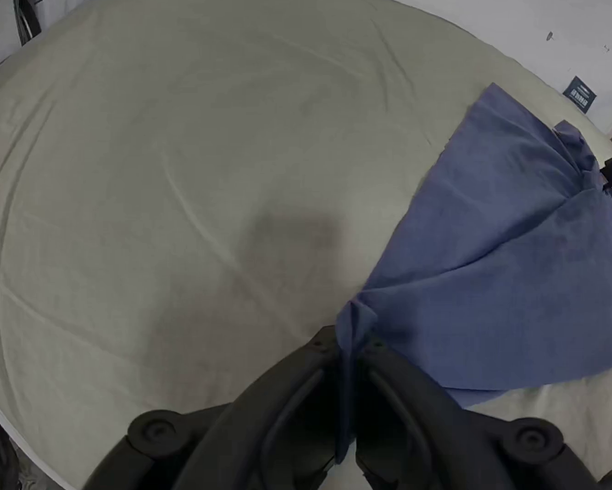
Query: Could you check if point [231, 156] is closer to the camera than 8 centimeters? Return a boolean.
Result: false
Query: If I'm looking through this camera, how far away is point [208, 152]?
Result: It's about 15 centimeters away.
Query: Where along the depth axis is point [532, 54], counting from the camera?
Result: 54 centimeters from the camera.
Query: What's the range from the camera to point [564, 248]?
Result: I'd estimate 16 centimeters.
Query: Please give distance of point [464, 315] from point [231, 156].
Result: Roughly 18 centimeters in a straight line.
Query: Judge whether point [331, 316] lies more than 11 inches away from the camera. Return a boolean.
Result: false
